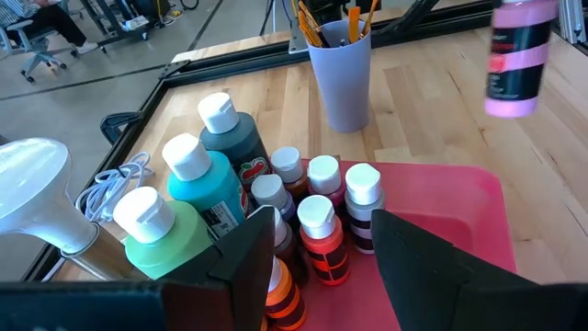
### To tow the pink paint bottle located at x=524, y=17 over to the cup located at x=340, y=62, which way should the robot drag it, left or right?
left

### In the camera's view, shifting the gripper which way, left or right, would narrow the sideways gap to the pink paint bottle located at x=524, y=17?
right

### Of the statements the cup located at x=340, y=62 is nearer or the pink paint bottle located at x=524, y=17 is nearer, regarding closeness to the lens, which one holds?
the pink paint bottle is nearer

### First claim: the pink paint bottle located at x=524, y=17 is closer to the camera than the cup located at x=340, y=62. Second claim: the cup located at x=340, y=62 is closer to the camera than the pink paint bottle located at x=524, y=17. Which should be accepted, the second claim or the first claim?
the first claim

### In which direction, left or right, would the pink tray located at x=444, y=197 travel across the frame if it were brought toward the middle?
left

